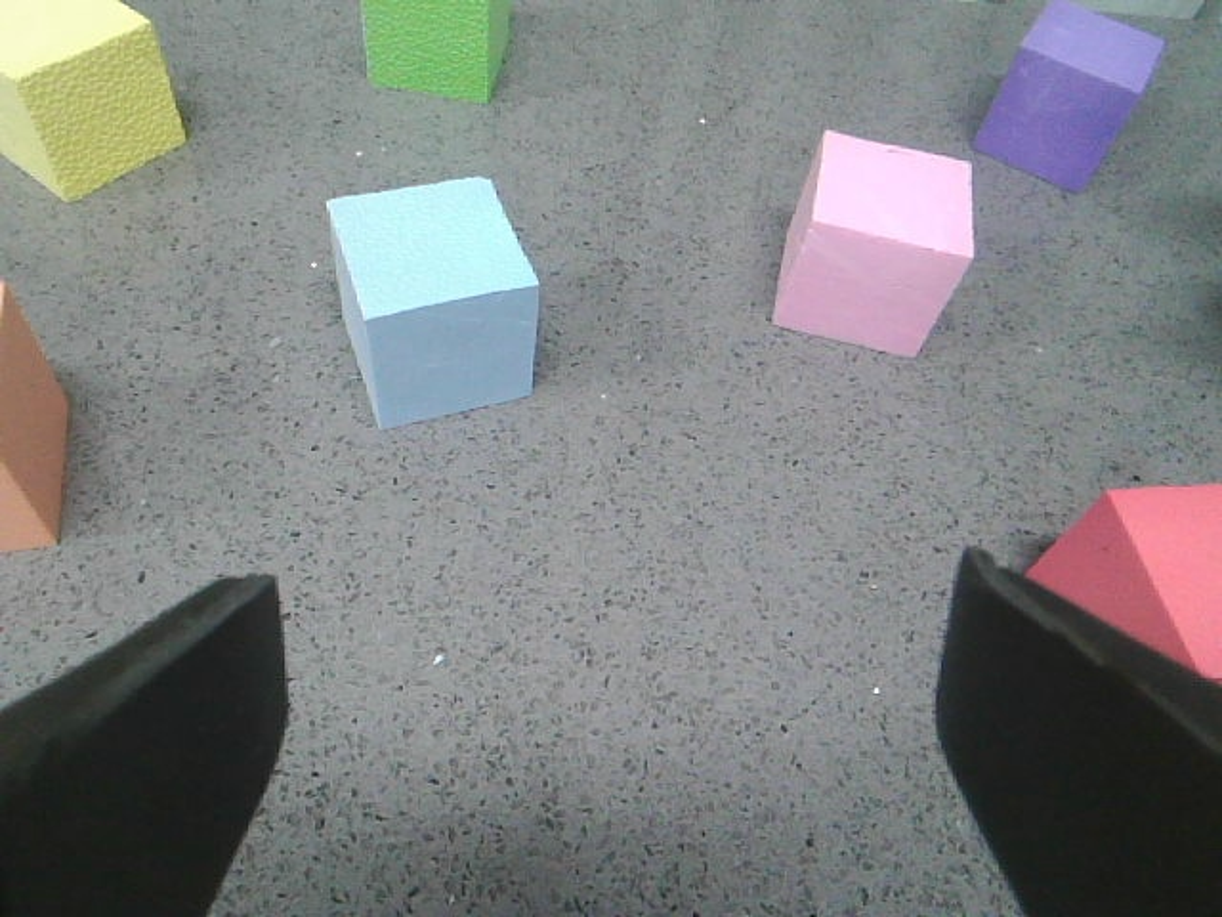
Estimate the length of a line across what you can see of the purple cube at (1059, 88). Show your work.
Physical span ≈ 5.8 cm
Edge pixels: (1013, 65), (1124, 121)
Span in the image = √((1124 - 1013)² + (121 - 65)²) = 124 px
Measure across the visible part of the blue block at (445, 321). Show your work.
Physical span ≈ 8.2 cm
Edge pixels: (415, 188), (465, 410)
Span in the image = √((465 - 415)² + (410 - 188)²) = 228 px
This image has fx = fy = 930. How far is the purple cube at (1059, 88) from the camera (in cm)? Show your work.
Depth = focal length · physical span / span in the image = 930 · 5.8 / 124 = 43.5 cm
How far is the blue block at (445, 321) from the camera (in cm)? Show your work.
Depth = focal length · physical span / span in the image = 930 · 8.2 / 228 = 33.4 cm
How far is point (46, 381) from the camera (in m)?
0.32
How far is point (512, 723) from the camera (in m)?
0.28
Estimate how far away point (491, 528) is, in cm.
32.6
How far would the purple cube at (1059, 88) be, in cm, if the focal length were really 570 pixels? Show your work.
Depth = focal length · physical span / span in the image = 570 · 5.8 / 124 = 26.7 cm
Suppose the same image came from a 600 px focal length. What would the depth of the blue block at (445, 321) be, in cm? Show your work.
Depth = focal length · physical span / span in the image = 600 · 8.2 / 228 = 21.6 cm
